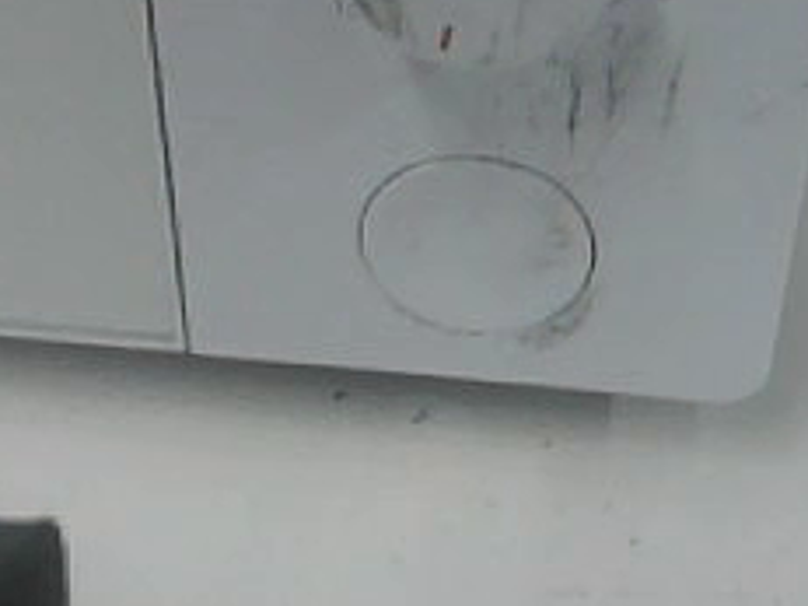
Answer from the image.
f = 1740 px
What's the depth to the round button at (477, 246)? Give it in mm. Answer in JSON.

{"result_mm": 261}

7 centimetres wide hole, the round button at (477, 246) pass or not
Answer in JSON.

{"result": true}

